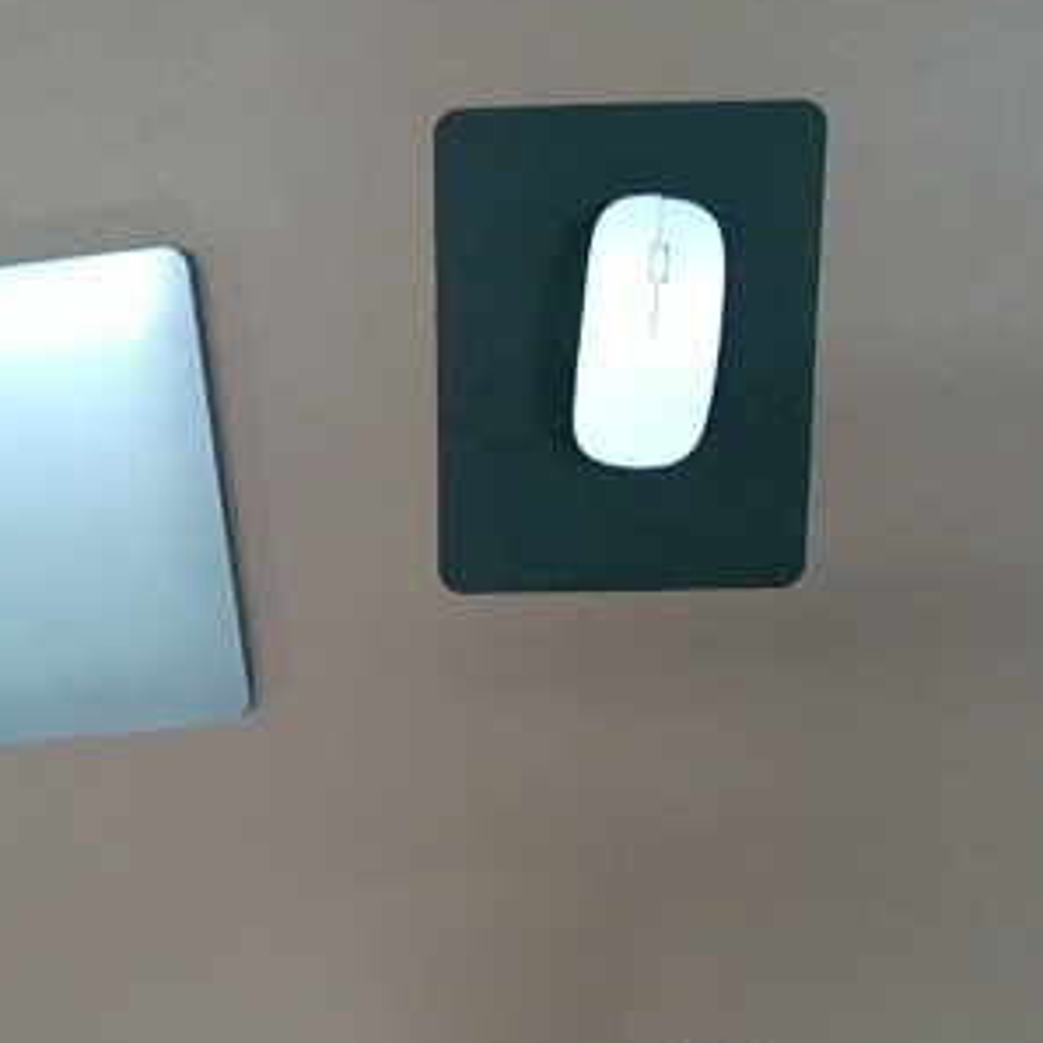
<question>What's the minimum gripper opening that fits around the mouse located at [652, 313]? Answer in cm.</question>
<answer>5.7 centimeters</answer>
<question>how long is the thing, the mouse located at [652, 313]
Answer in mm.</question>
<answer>112 millimeters</answer>
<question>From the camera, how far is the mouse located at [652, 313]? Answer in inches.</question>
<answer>21.8 inches</answer>
